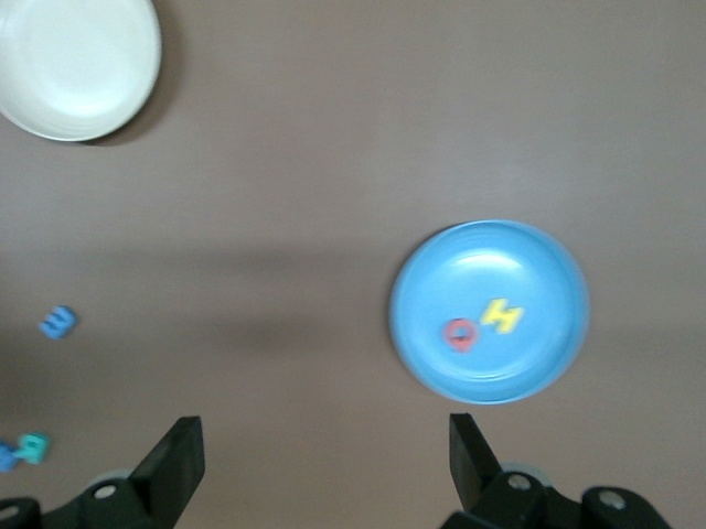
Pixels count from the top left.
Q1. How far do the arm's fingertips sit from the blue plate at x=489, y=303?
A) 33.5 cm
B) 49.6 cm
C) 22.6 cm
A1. A)

